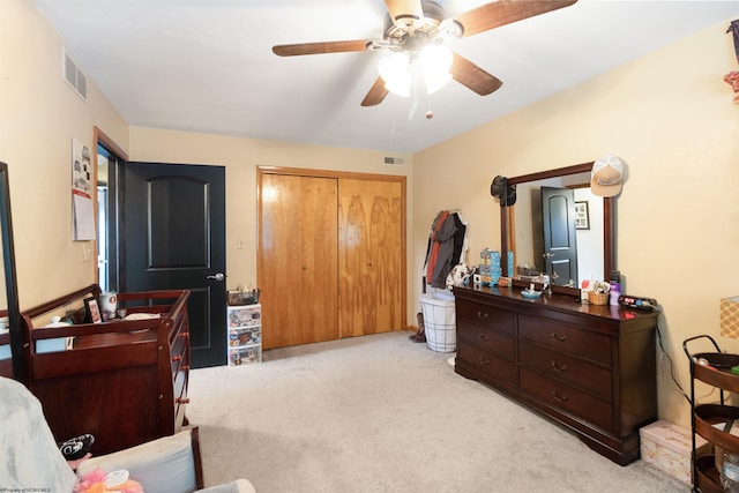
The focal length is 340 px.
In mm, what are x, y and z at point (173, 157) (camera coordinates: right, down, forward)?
(-1994, -906, 3439)

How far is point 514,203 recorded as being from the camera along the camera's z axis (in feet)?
9.84

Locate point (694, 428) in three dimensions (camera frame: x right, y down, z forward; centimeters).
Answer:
(151, 85, 157)

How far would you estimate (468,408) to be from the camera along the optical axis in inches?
97.3

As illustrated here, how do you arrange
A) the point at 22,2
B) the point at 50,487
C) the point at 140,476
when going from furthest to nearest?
the point at 22,2 → the point at 140,476 → the point at 50,487

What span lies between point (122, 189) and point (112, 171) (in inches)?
7.2

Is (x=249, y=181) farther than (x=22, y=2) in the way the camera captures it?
Yes

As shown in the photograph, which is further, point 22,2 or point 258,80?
point 258,80

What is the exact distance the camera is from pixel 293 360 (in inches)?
137

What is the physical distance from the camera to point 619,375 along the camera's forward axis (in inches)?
72.7

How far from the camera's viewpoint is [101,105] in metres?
2.47

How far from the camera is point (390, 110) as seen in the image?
2.95m

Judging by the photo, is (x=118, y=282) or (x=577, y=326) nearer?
(x=577, y=326)

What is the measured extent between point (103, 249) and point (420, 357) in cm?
331

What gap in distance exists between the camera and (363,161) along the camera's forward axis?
14.1 feet

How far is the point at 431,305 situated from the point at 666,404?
2.00 m

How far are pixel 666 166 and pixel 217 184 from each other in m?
3.56

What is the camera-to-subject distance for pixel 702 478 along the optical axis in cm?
155

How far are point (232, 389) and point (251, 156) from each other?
93.8 inches

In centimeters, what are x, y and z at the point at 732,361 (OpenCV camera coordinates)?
(180, 57, 167)

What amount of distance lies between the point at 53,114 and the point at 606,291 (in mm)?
3323

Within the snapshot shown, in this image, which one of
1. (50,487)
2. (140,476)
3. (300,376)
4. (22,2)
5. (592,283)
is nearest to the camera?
(50,487)

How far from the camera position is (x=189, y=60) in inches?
82.0
